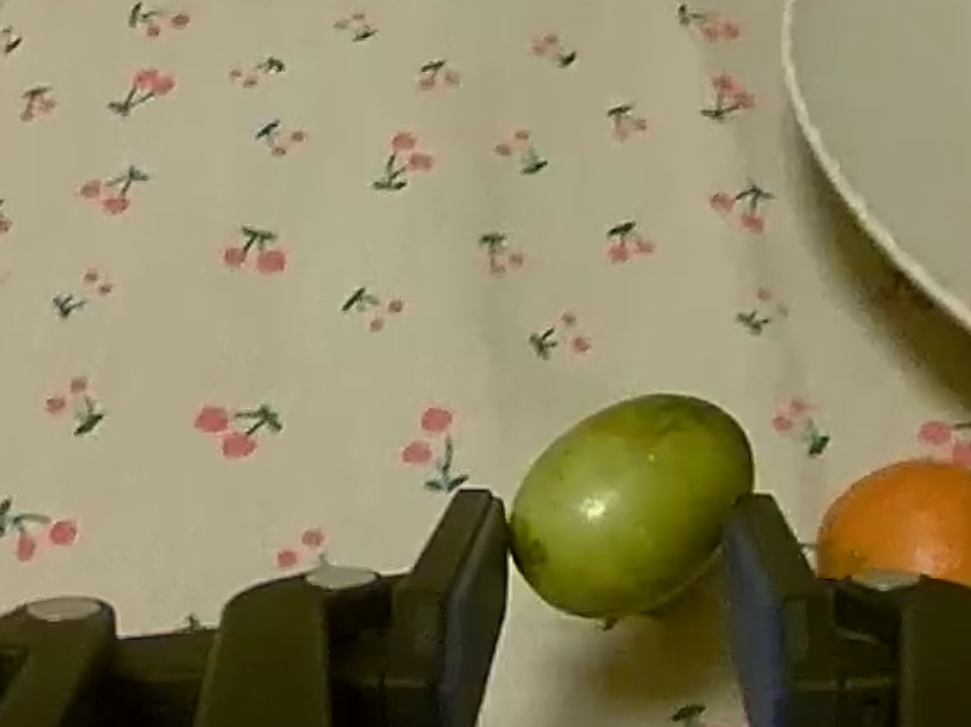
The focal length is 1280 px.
### Which side of the green tomato at 618,512 is the white ribbed plate at 959,28 on in the image, left or right?
Right.

### Is the width of the green tomato at 618,512 too great for fingers that open to 1.7cm? Write 1 for yes and 0 for no.
1

### In the image, is the white ribbed plate at 959,28 down or up with respect to the green tomato at 618,512?
Up.

### So to get the white ribbed plate at 959,28 to the green tomato at 618,512, are we moving it closer to the camera or farther from the camera?
Closer.

